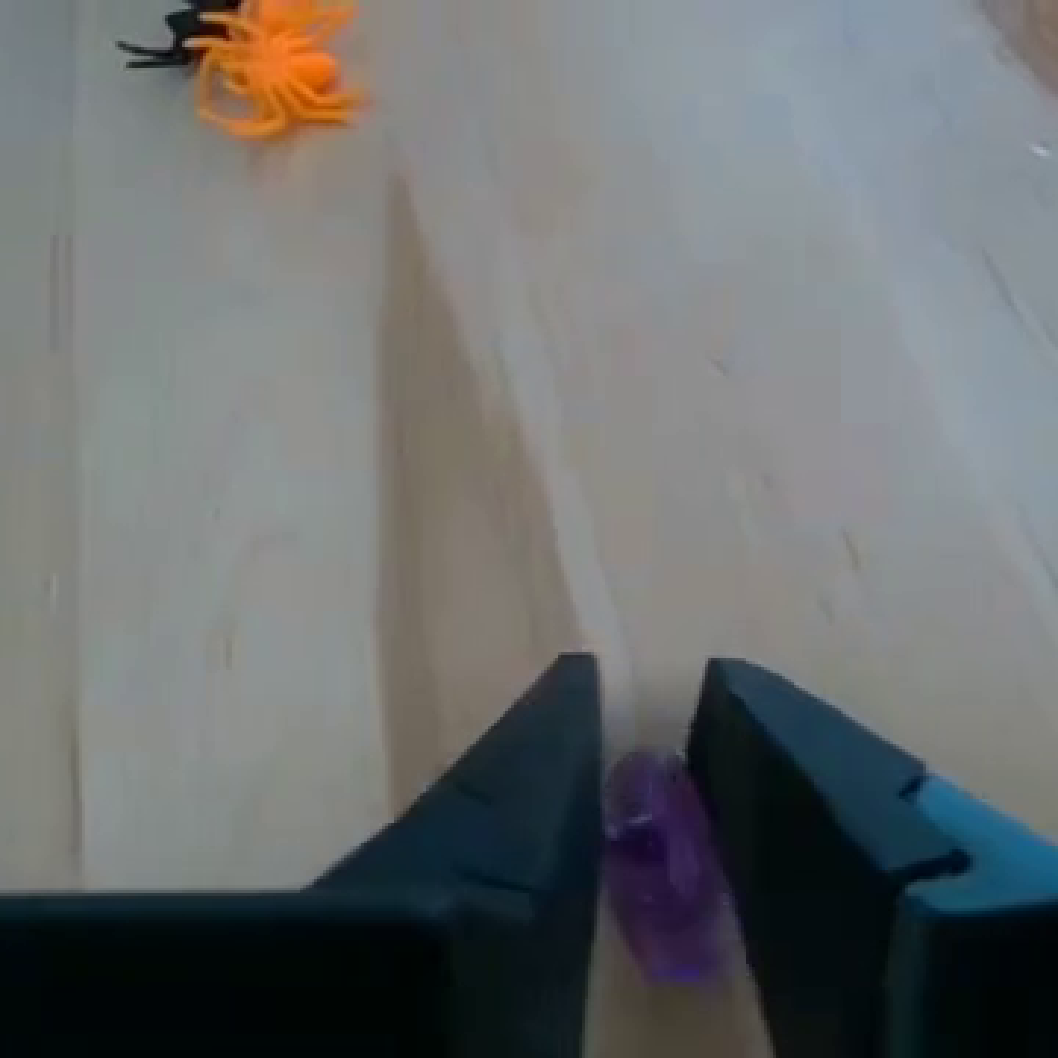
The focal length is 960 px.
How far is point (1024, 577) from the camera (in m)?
0.098
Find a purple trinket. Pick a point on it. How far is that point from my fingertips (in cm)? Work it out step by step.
Where the fingertips would meet: at (667, 694), depth ≈ 10.9 cm
Purple trinket: at (659, 862), depth ≈ 9.7 cm
Ahead = object depth - fingertip depth = 9.7 - 10.9 = -1.2 cm
Right of the fingertips ≈ -0.2 cm
Down from the fingertips ≈ 1.5 cm
Total distance = √(ahead² + right² + down²) = √((-1.2)² + (-0.2)² + 1.5²) = 1.9 cm
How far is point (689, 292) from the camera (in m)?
0.123
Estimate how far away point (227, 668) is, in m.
0.127
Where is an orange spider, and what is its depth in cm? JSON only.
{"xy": [271, 72], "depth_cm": 16.0}
